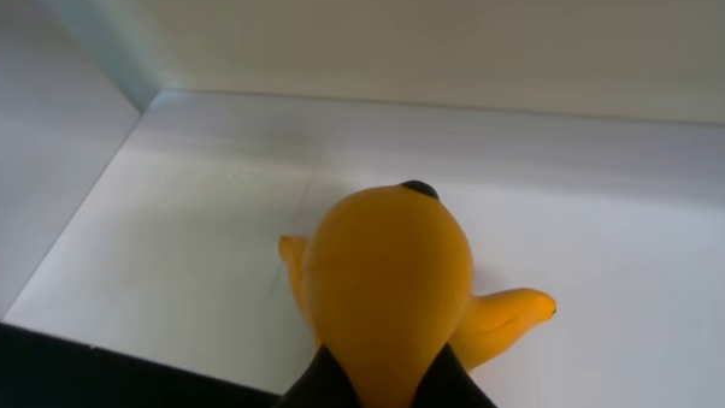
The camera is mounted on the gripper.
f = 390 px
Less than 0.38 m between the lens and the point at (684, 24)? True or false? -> True
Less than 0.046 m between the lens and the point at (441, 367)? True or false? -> False
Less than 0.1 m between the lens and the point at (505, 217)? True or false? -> False
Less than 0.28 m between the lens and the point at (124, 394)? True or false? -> True
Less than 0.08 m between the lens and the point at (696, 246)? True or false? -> False
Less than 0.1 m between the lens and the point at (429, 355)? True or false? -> True
